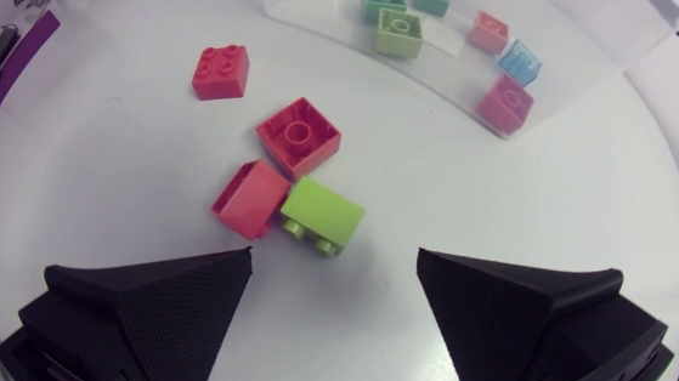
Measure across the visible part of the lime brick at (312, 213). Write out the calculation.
Real span ≈ 3.1 cm
Edge pixels: (287, 199), (352, 236)
Apparent span = √((352 − 287)² + (236 − 199)²) = 75 px
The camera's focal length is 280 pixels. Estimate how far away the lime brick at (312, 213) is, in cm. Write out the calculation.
Distance from the camera = focal length × real span / apparent span = 280 × 3.1 / 75 = 11.6 cm
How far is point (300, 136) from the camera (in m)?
0.144
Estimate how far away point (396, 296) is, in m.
0.133
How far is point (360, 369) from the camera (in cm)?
11.9
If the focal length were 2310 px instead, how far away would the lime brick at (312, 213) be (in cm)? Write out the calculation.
Distance from the camera = focal length × real span / apparent span = 2310 × 3.1 / 75 = 95.5 cm
